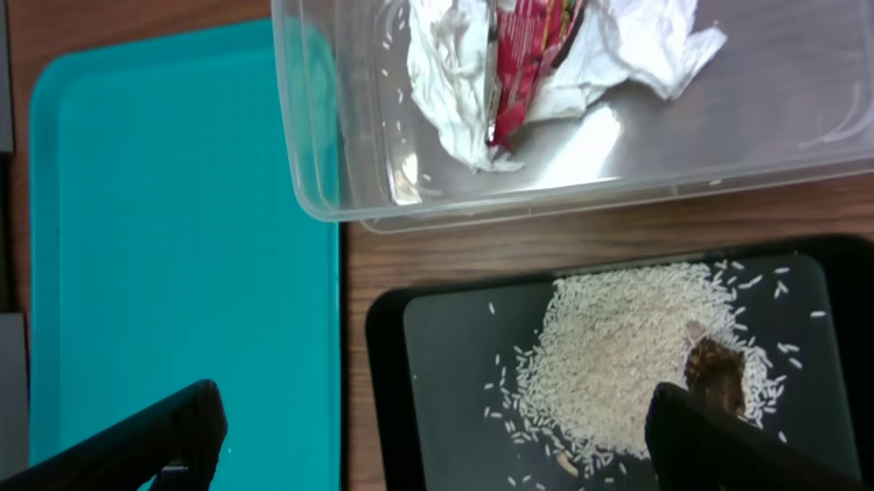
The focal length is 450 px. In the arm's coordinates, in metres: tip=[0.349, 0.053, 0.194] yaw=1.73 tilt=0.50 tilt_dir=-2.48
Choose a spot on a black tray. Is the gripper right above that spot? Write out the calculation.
Black tray: at (841, 254)
Spot straight below the gripper: (513, 299)
Gap right in the picture ≈ 0.172 m
Gap up in the picture ≈ 0.030 m
Picture right, in the arm's axes = (cos(yaw), sin(yaw)) = (cos(1.73), sin(1.73)) = (-0.159, 0.987)
Picture up, in the arm's axes = (-sin(yaw), cos(yaw)) = (-0.987, -0.159)
Move = gap right × picture right + gap up × picture up = 0.172 × (-0.159, 0.987) + 0.030 × (-0.987, -0.159) = (-0.057, 0.165) m
Target = tip + move = (0.349, 0.053) + (-0.057, 0.165) = (0.292, 0.218) m
Length of the move = √((-0.057)² + 0.165²) = 0.175 m
Lined up (within 0.02 m)? 0.175 ≥ 0.02, so no
